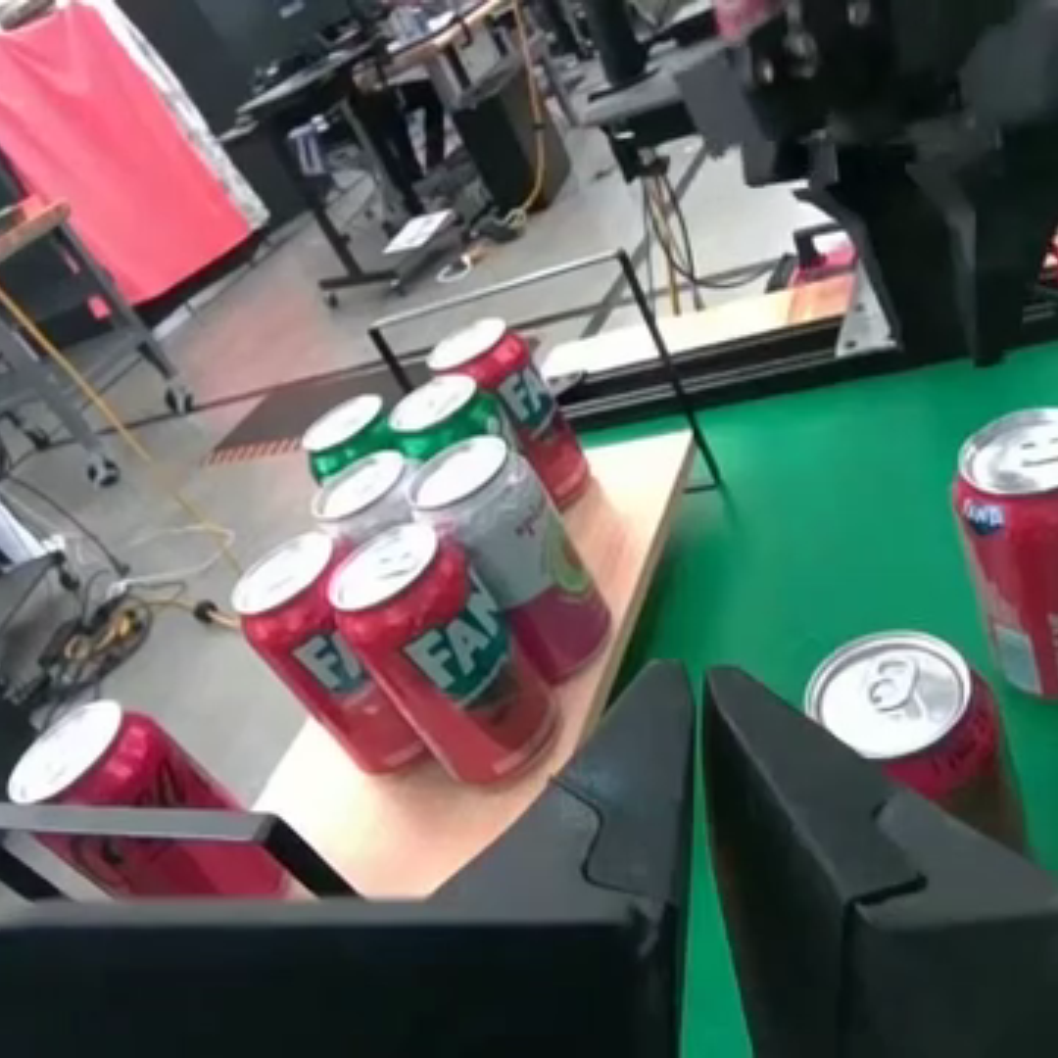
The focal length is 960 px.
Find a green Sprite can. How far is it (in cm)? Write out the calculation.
Position in the image: (348, 436)
Edge pixels: (306, 453), (384, 418)
Size in the image = √((384 − 306)² + (453 − 418)²) = 85 px
Real size ≈ 5.2 cm
Depth = focal length × real size / size in the image = 960 × 5.2 / 85 = 58.7 cm
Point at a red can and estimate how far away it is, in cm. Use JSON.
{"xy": [289, 621], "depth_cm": 43.4}
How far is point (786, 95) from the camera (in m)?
0.287
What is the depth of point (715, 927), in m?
0.408
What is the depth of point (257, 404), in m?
3.881
